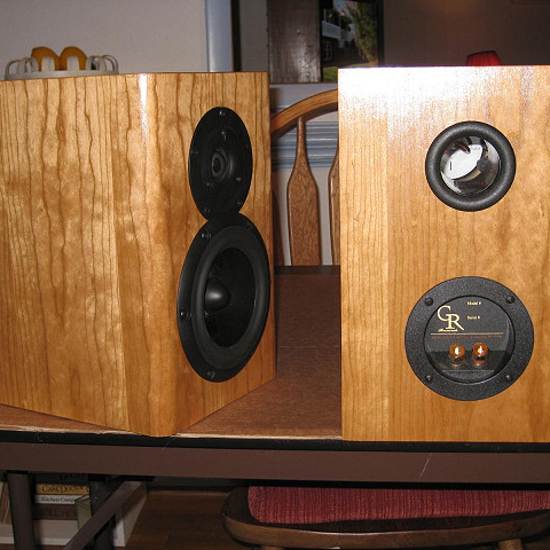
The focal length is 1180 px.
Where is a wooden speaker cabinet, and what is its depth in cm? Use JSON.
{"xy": [470, 252], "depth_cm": 113.9}
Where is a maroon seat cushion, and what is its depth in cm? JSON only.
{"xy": [389, 504], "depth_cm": 146.7}
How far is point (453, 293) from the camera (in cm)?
115.1
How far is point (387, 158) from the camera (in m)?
1.122
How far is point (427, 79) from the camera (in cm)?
111.0
